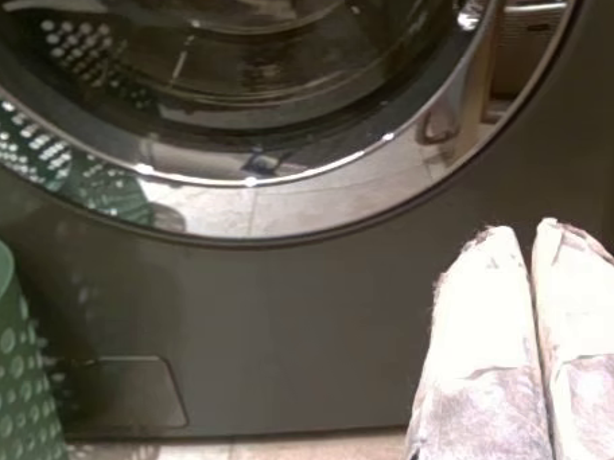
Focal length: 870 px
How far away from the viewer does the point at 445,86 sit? 26.4 inches or so.
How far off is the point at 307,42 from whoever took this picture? I'd estimate 26.5 inches.
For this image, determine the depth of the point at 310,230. Maybe 29.8 inches.
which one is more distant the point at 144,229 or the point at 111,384 Farther: the point at 111,384
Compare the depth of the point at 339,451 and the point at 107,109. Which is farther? The point at 339,451 is further.
